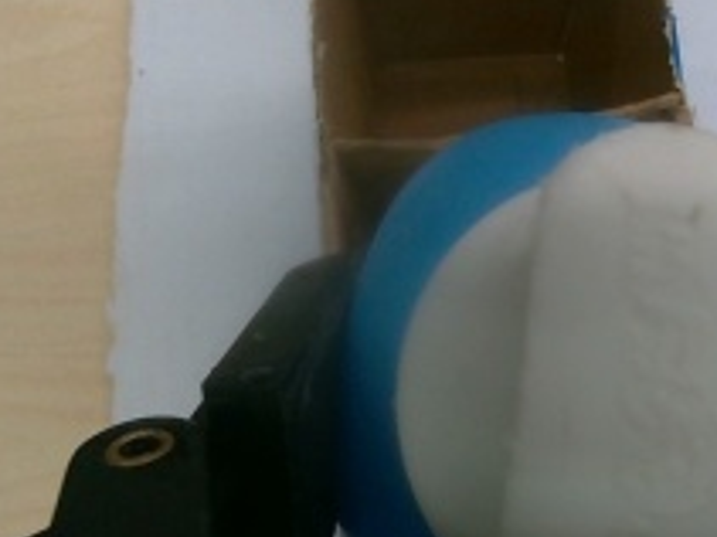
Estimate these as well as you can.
- What's the depth to the spot at column 307, row 215 (cm)? Roughly is fine.
- 37 centimetres
- Depth to the box near column 491, row 52, please. Give it in cm. Roughly is fine. If something is missing from the image, reply "None".
- 36 centimetres
- What's the depth of the spot at column 287, row 164 in this frame (cm)? Roughly is fine.
- 38 centimetres
